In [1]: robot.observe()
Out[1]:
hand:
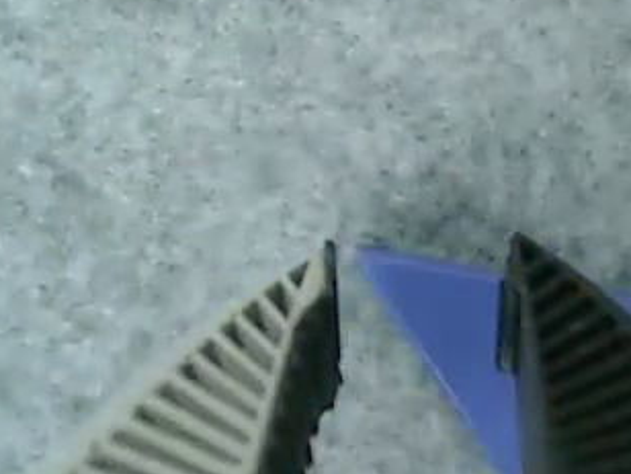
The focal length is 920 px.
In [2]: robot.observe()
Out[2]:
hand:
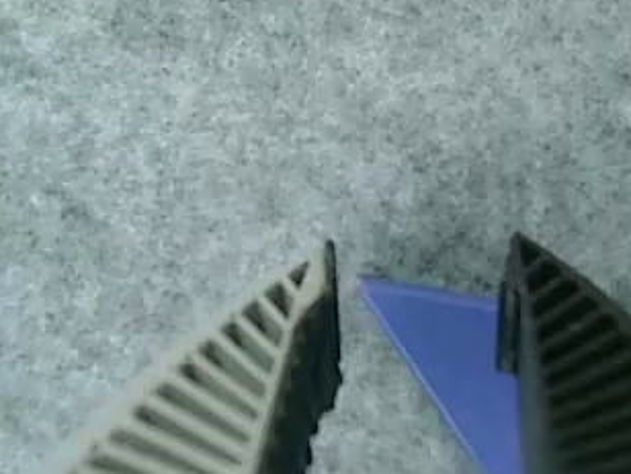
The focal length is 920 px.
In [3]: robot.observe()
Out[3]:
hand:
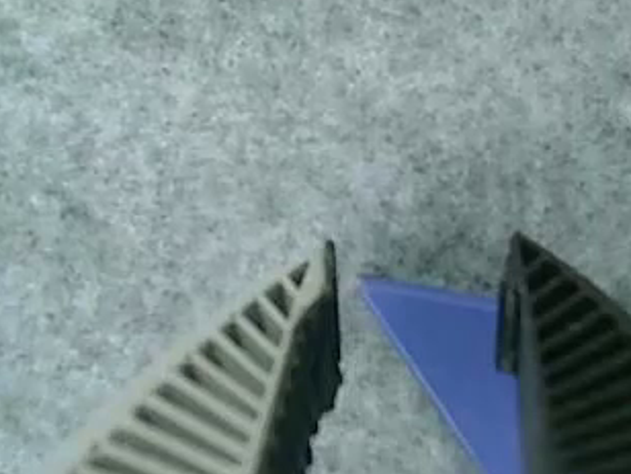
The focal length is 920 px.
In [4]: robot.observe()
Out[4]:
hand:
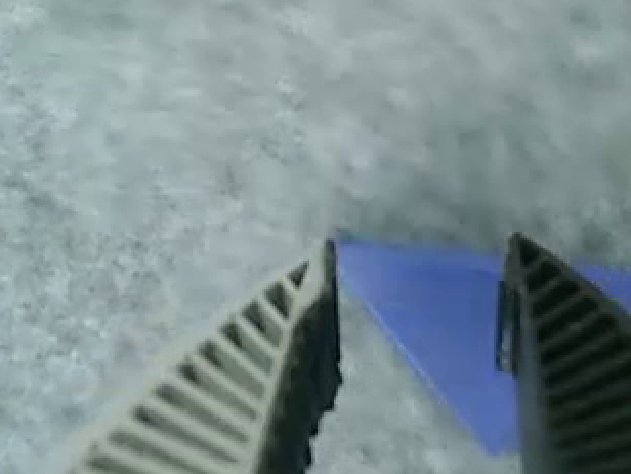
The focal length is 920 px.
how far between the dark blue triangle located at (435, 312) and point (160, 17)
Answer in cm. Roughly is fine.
7 cm

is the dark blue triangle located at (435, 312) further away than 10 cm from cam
yes

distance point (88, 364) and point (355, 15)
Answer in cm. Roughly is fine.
8 cm

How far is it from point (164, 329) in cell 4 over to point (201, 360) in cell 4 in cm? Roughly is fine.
6 cm

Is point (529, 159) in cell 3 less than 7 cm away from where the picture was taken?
no

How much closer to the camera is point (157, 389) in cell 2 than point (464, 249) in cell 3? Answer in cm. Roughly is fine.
5 cm

